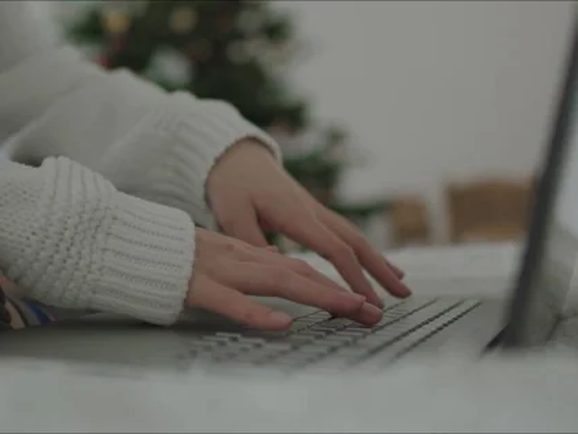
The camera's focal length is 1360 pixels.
(1) How much distance separates the camera from the laptop keyboard located at <335, 338>?
Solution: 80.2 cm
(2) How much distance separates the camera from the point at <258, 323>?
Solution: 83.8 cm
(3) How much distance separates the camera from the point at <176, 133>?
Solution: 119.3 cm
(4) How much distance separates the camera from the point at <218, 146>?
Solution: 115.8 cm
(5) How much distance separates the camera from the point at <153, 231>?
Solution: 89.2 cm
(6) What's the straight distance from the point at <218, 146> over to the laptop keyboard located at <335, 338>?
Solution: 38.7 cm
